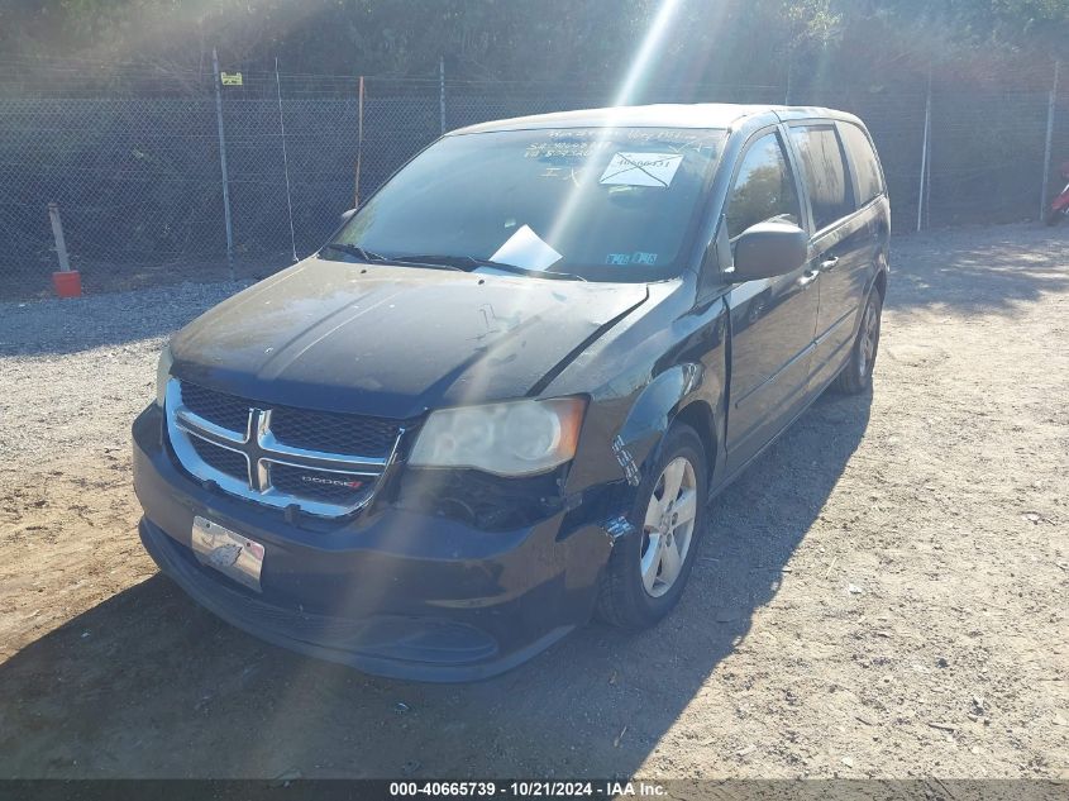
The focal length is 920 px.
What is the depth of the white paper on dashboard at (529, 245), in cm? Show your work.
Opposite edges: (528, 225), (493, 262)
Actual size ≈ 20.9 cm
Size in pixels = √((528 - 493)² + (262 - 225)²) = 51 px
Distance = focal length · actual size / size in pixels = 920 · 20.9 / 51 = 377.0 cm
